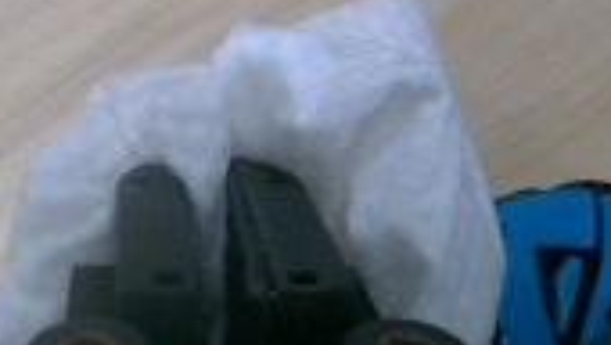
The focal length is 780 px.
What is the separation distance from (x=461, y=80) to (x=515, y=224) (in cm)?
5.0

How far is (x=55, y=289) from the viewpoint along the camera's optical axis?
0.09 metres

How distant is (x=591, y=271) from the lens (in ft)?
0.39

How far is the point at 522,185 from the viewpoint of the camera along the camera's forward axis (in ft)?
0.48

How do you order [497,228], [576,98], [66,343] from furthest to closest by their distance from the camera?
[576,98] > [497,228] > [66,343]

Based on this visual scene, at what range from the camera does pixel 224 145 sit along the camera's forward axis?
97 mm

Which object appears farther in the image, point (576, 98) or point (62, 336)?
point (576, 98)

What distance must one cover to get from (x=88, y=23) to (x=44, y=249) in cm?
4.7

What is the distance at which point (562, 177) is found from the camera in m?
0.15

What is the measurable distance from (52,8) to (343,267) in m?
0.07

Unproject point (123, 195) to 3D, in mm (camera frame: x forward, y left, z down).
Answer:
(88, 21, 3)

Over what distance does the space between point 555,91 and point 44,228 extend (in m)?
0.10

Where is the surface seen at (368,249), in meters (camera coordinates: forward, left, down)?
(0.096, -0.007, 0.009)

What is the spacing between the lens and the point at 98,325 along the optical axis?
67 millimetres

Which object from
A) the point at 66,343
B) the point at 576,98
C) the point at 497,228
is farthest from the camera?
the point at 576,98

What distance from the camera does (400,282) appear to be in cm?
9.6

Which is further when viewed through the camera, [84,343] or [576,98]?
[576,98]

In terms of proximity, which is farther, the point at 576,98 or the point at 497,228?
the point at 576,98

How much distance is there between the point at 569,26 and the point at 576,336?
0.08 metres

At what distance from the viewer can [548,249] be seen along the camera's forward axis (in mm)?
105

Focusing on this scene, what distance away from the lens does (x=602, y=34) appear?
16.7 centimetres

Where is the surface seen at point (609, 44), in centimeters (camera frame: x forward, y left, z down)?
(16.6, -5.6, -2.5)
